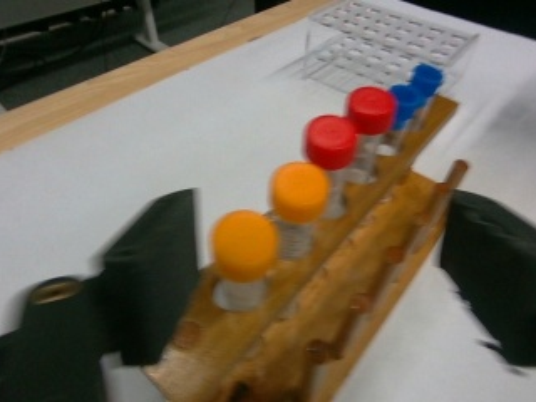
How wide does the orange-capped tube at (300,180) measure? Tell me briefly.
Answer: The width of the orange-capped tube at (300,180) is 0.7 inches.
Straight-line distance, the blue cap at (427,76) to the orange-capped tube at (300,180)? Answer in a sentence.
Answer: The distance of the blue cap at (427,76) from the orange-capped tube at (300,180) is about 4.6 inches.
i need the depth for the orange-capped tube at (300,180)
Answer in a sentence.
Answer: The camera is separated from the orange-capped tube at (300,180) by 5.0 inches.
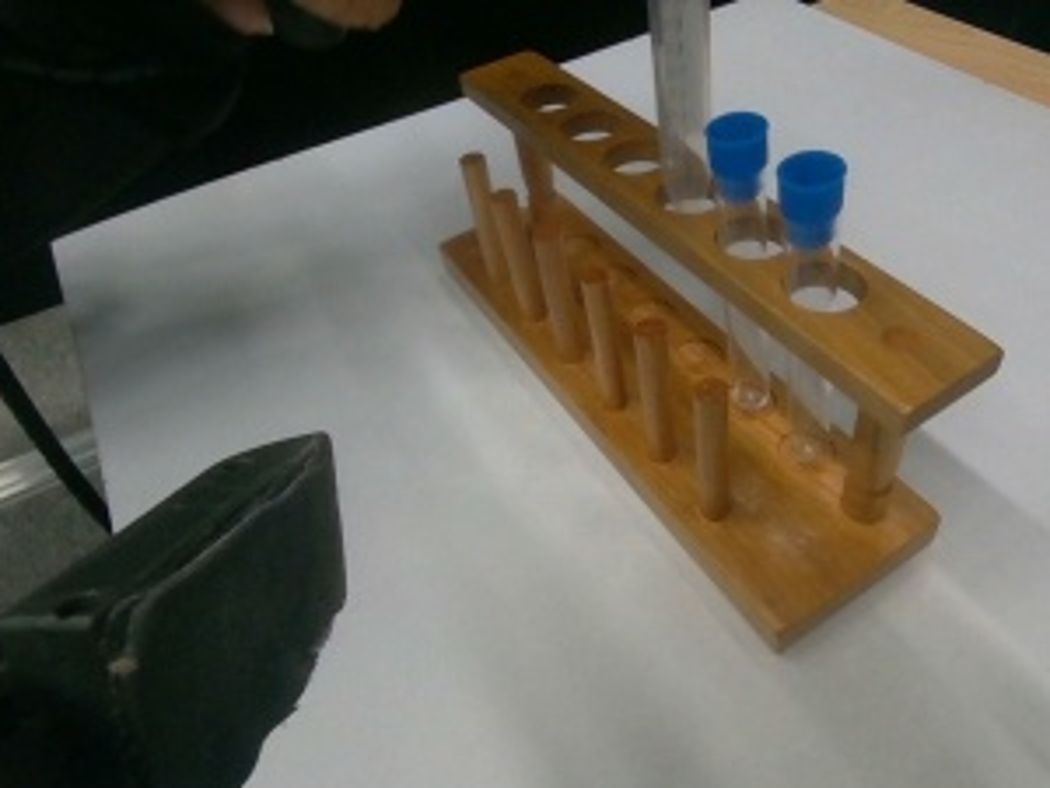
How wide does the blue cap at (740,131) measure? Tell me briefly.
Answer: The width of the blue cap at (740,131) is 0.6 inches.
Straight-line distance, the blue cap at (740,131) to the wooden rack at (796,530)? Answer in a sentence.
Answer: The distance of the blue cap at (740,131) from the wooden rack at (796,530) is about 4.7 inches.
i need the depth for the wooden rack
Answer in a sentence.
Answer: The camera is separated from the wooden rack by 9.4 inches.
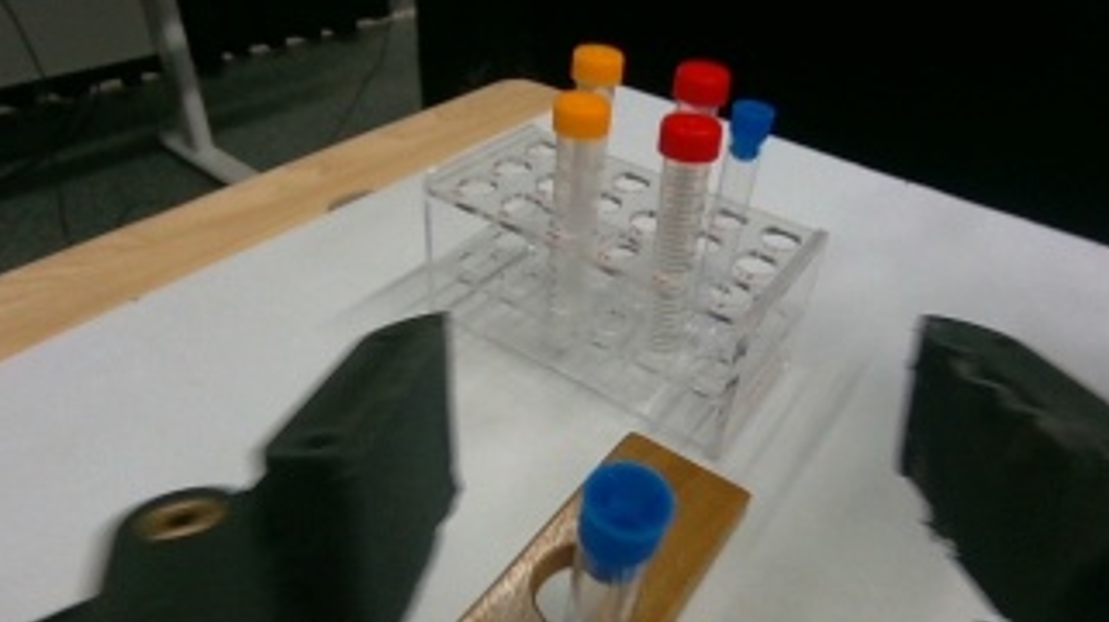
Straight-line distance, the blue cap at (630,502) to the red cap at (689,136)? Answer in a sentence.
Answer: The distance of the blue cap at (630,502) from the red cap at (689,136) is about 5.9 inches.
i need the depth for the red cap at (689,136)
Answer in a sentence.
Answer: The camera is separated from the red cap at (689,136) by 9.7 inches.
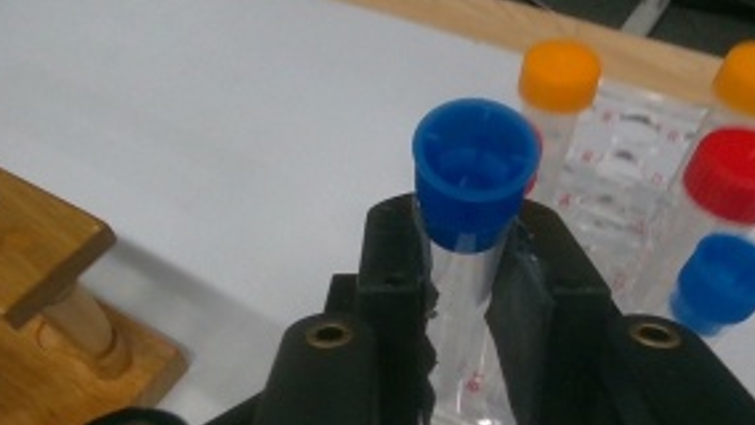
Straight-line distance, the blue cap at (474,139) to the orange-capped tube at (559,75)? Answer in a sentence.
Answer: The distance of the blue cap at (474,139) from the orange-capped tube at (559,75) is about 3.3 inches.
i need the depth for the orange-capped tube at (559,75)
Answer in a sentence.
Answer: The camera is separated from the orange-capped tube at (559,75) by 6.0 inches.
